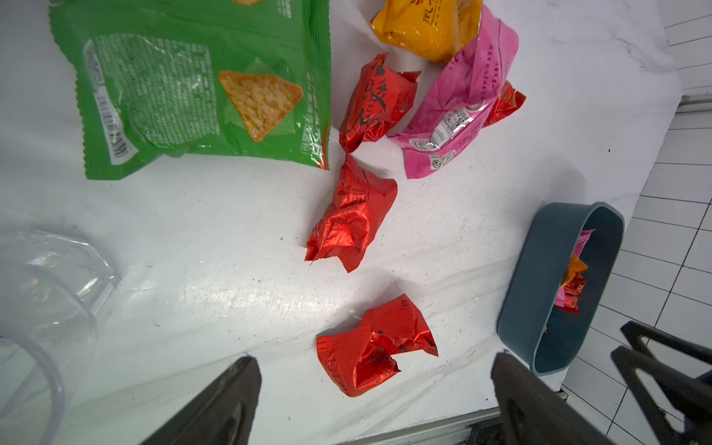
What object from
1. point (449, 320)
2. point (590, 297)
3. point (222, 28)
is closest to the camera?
point (222, 28)

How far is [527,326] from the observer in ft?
1.11

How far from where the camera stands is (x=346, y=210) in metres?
0.19

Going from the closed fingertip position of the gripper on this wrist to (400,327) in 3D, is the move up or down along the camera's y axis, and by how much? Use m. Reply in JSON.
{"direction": "down", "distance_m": 0.044}

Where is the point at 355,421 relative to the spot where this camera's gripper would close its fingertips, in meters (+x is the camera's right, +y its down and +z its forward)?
(-0.010, 0.173, 0.202)

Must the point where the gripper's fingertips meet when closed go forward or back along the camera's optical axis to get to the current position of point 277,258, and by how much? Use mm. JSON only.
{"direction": "forward", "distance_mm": 110}

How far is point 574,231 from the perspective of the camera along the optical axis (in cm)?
31.2

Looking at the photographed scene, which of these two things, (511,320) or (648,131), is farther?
(648,131)

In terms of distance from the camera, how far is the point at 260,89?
0.14m

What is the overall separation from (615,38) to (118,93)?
58.5cm

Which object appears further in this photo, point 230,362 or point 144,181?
point 230,362

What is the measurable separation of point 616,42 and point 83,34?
0.59 metres

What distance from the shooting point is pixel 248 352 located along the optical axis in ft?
0.70

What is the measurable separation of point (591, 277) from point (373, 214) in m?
0.39

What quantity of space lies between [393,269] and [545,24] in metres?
0.32

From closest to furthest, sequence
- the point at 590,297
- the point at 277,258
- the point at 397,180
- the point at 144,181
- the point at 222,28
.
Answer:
the point at 222,28
the point at 144,181
the point at 277,258
the point at 397,180
the point at 590,297

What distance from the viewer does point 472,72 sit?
0.19 metres

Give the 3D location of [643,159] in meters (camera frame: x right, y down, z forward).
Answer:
(0.596, -0.125, 0.530)

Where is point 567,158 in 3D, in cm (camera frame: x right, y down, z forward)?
(31.4, -9.1, 38.5)

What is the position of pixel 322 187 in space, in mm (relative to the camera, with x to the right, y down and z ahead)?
(-34, -27, 210)

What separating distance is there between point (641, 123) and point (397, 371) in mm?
634

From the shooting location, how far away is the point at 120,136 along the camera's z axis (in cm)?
12.0

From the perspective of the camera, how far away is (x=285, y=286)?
0.21m

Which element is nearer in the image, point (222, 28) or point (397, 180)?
point (222, 28)

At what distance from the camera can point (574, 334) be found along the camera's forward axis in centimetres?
39.3

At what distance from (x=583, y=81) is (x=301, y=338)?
488mm

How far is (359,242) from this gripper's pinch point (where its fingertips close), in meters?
0.12
